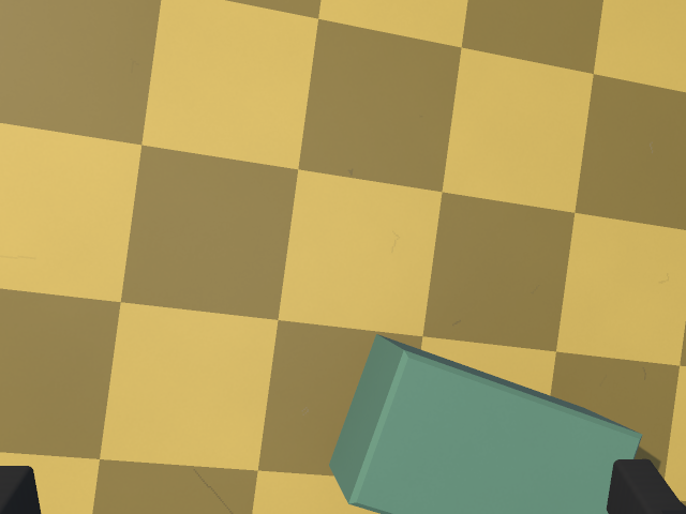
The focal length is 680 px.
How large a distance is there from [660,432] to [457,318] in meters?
0.07

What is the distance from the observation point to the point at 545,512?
16.2 cm

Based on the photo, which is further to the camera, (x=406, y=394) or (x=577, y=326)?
(x=577, y=326)

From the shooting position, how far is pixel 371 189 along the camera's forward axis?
18.3cm

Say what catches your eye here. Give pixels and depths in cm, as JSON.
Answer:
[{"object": "block", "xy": [470, 442], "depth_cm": 15.8}]

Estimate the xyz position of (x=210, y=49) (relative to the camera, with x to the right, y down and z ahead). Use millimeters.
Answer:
(-34, -53, 174)

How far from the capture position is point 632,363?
199mm

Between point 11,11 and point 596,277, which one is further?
point 596,277

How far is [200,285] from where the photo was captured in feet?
0.57

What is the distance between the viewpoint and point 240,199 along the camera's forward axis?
0.578ft

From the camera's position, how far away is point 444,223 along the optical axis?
18.7 centimetres

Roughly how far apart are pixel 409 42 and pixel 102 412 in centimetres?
12.6

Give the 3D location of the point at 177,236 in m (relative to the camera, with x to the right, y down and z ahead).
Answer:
(-0.042, -0.005, 0.174)

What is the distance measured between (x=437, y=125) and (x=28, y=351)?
0.12 meters

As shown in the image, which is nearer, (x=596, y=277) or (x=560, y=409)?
(x=560, y=409)

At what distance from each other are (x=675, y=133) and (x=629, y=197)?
0.079 ft

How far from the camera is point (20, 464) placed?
6.61 inches

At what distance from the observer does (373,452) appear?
154mm
